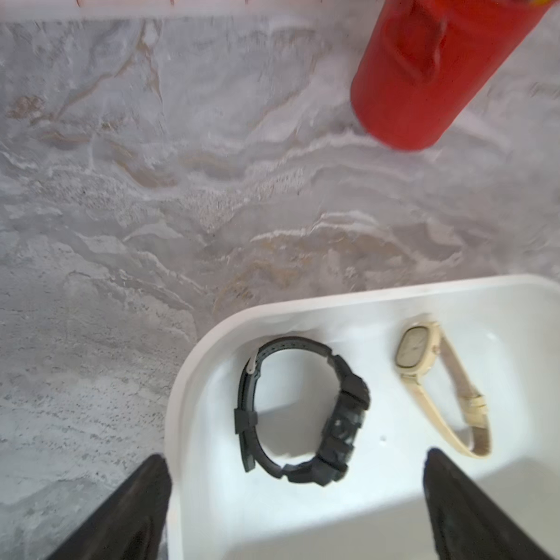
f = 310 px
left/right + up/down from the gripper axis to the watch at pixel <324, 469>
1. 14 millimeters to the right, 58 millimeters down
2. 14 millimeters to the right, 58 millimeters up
1
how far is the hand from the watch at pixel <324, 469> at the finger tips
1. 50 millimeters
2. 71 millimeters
2
